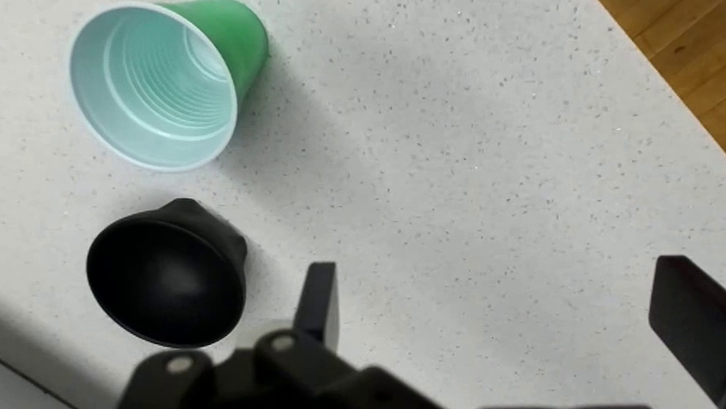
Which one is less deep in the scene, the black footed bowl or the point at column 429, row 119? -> the point at column 429, row 119
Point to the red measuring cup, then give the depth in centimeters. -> no red measuring cup in view
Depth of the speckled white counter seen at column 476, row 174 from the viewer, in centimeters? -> 43.4 cm
